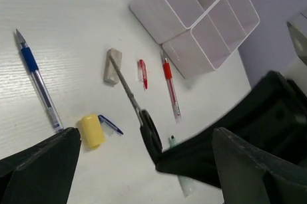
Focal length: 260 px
Please estimate how far the blue pen at pixel [37, 83] lies ahead of the gripper tips along its pointing axis. Use metres. No need to be exact.
=> 0.13 m.
I need to line up with the blue pen at pixel [37, 83]. How far sideways in metres? No need to be exact.
=> Left: 0.13 m.
How far are you from the tray at pixel [148, 9]? Measure from the fingertips. Use metres. No need to be exact.
=> 0.34 m.
